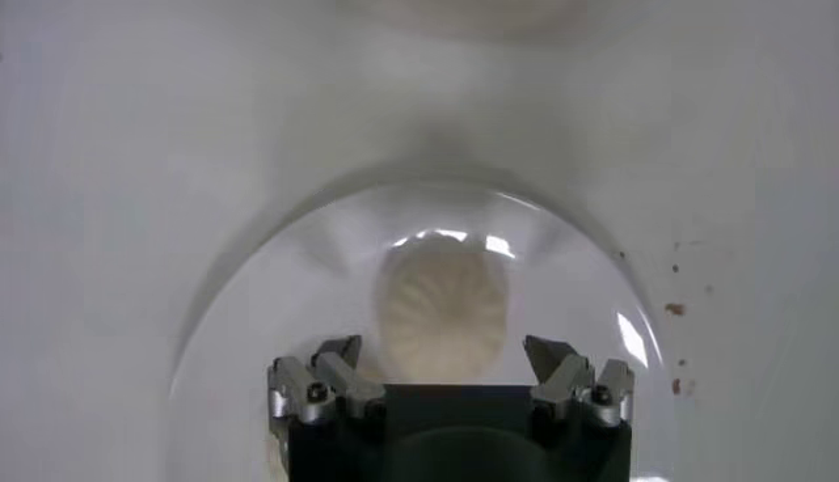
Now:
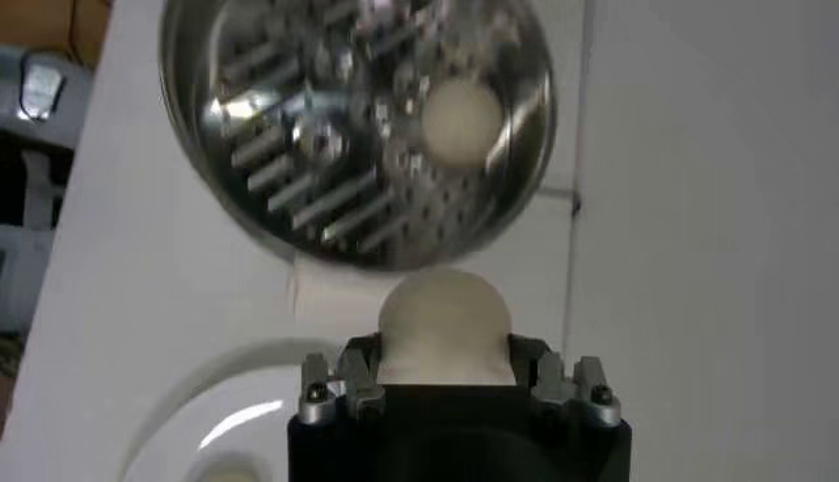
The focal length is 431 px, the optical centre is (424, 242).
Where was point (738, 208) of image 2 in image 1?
out of view
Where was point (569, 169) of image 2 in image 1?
out of view
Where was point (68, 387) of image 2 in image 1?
[65, 234]
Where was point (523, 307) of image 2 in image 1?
[789, 40]
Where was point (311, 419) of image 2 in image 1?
on the gripper
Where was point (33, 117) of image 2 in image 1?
out of view
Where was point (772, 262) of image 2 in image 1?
out of view
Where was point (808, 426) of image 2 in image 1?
out of view
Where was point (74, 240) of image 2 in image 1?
out of view
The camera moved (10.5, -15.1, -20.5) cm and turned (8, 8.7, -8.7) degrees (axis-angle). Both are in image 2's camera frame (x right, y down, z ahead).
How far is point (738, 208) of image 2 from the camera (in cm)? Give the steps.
Same point in image 1: out of view, so can't triangulate
Depth by eye ~ 71.0 cm
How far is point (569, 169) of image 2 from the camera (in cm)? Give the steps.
Same point in image 1: out of view, so can't triangulate
Depth by eye ~ 62.8 cm
